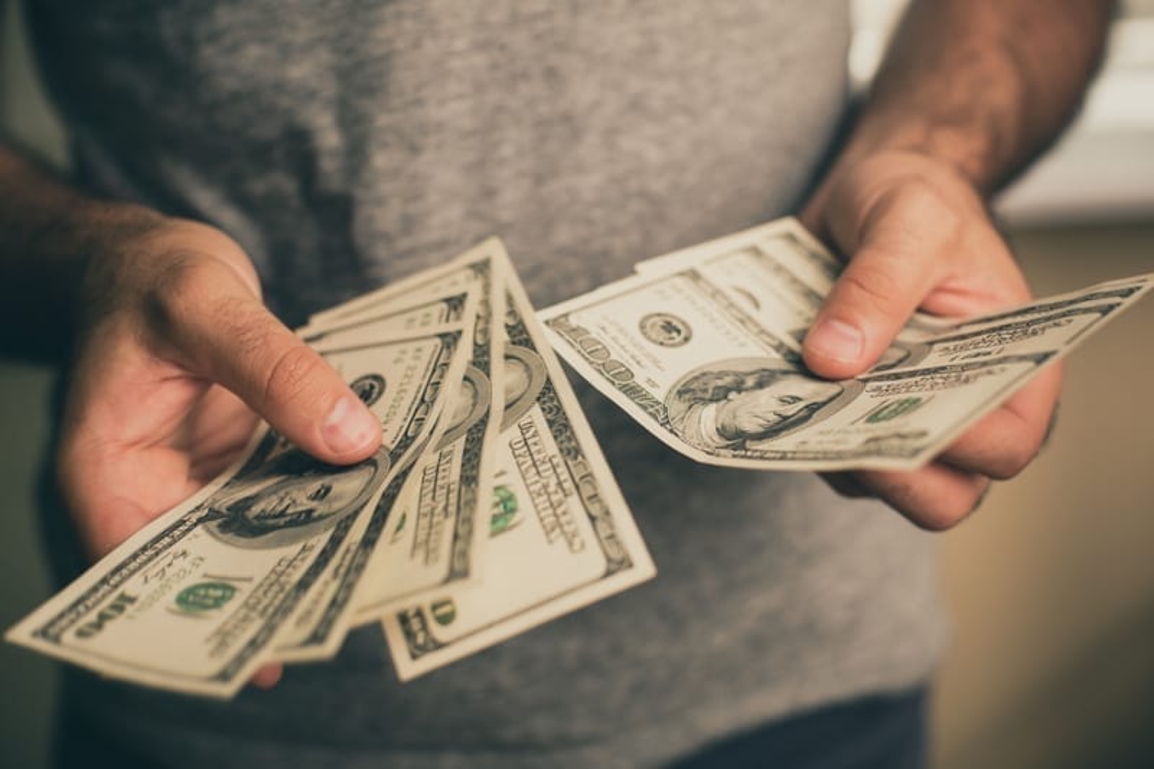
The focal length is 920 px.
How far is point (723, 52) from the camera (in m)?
0.32
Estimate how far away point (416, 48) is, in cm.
29.3
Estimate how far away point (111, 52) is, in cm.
30.5
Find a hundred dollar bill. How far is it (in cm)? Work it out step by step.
Location: (237, 547)
Endpoints: (90, 668), (457, 344)
Size in pixels = √((457 − 90)² + (668 − 344)²) = 490 px
True size ≈ 13.5 cm
Distance from the camera = focal length × true size ÷ size in pixels = 920 × 13.5 ÷ 490 = 25.3 cm
